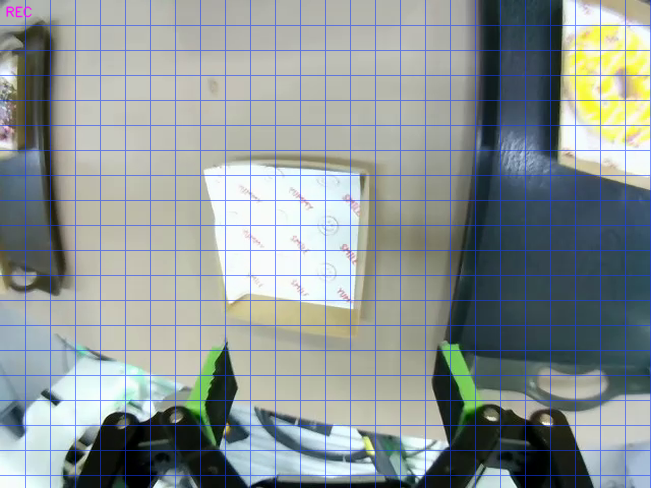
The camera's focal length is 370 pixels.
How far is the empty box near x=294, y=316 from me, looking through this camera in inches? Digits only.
13.2
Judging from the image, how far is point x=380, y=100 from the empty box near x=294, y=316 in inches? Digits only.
8.0
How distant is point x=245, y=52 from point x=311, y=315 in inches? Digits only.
9.6
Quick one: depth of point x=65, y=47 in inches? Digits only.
12.7
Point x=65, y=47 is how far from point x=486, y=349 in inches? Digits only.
22.9
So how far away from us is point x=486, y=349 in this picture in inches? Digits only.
12.3
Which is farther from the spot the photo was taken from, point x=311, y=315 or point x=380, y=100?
point x=311, y=315
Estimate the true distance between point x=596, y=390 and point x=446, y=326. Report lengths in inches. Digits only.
7.0
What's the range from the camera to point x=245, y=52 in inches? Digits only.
11.1
